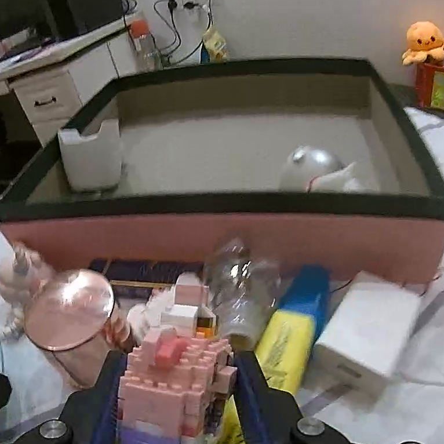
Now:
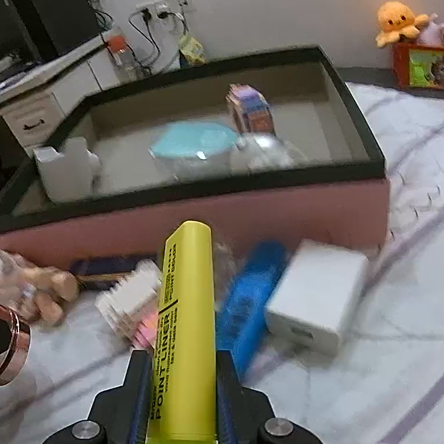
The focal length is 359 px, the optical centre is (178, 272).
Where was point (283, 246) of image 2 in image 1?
[329, 273]
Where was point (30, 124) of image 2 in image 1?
[41, 101]
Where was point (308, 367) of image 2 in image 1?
[354, 408]
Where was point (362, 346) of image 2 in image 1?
[408, 389]
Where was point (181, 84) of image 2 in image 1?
[216, 79]
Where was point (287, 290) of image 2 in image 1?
[338, 324]
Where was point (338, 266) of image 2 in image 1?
[392, 305]
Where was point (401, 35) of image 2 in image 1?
[429, 56]
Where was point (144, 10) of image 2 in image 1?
out of view
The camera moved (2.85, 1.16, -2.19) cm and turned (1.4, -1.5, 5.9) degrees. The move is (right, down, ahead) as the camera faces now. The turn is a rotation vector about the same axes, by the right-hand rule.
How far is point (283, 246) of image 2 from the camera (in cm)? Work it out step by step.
Match in image 1: (329, 273)
Lens distortion: too large to triangulate
Depth: about 20.4 cm
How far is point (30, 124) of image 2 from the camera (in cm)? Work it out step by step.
Match in image 1: (41, 101)
Lens distortion: too large to triangulate
Depth: about 118.5 cm
